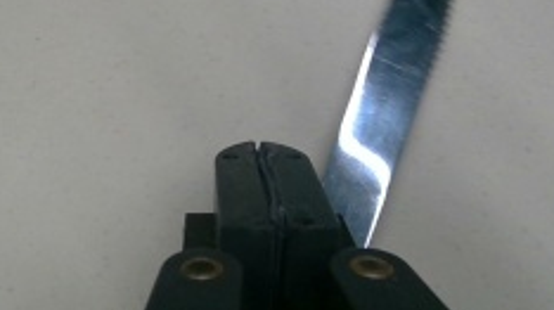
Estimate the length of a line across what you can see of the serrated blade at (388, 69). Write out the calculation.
Physical size ≈ 1.5 cm
Endpoints: (362, 61), (425, 82)
Size in pixels = √((425 − 362)² + (82 − 61)²) = 66 px
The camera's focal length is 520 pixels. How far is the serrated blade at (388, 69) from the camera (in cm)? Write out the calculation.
Distance from the camera = focal length × physical size / size in pixels = 520 × 1.5 / 66 = 11.8 cm
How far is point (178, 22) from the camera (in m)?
0.130
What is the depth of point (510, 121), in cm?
11.8
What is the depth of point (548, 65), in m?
0.122
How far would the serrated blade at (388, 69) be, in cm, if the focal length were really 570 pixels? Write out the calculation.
Distance from the camera = focal length × physical size / size in pixels = 570 × 1.5 / 66 = 13.0 cm
